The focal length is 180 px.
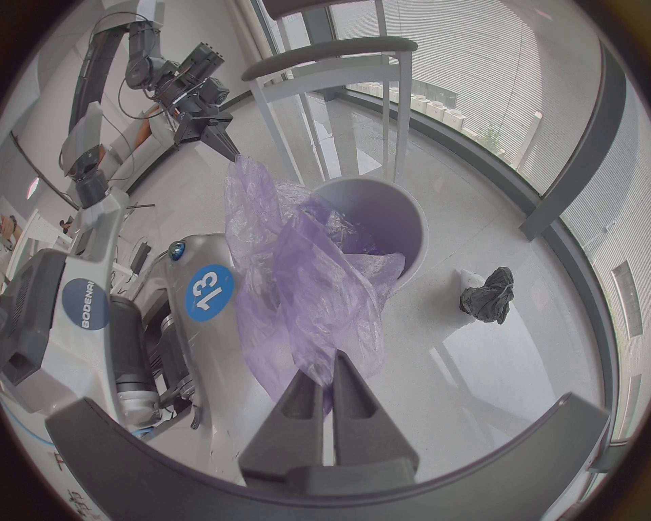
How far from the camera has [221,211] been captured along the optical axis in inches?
29.23

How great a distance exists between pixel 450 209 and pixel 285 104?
169.5 cm

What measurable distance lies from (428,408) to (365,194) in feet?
1.565

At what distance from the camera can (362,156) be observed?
2.173ft

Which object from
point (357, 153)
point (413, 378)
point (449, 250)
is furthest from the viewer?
point (357, 153)

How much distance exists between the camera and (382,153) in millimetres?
648

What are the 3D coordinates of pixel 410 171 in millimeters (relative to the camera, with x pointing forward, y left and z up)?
(571, -318, 329)

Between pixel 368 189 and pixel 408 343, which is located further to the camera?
pixel 408 343

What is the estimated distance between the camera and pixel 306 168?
71.2cm

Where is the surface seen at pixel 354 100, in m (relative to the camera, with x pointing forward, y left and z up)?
(0.883, -0.195, 1.030)

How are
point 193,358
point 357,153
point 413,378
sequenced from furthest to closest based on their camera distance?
1. point 357,153
2. point 413,378
3. point 193,358

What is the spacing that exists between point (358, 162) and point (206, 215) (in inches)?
29.77

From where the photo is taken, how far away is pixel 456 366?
12.12 inches

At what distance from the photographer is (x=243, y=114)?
4.915 feet

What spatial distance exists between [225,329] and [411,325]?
381 millimetres

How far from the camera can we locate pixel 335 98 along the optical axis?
1.040 m

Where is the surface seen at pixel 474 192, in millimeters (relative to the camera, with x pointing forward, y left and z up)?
(472, -519, 236)

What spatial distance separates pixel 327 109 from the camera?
98.4cm

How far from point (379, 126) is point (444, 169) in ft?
1.427

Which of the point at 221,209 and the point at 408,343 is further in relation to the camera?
the point at 221,209

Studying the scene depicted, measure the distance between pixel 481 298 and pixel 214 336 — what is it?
1.509ft

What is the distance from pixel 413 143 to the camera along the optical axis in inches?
25.08

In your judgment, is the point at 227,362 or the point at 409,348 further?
the point at 409,348
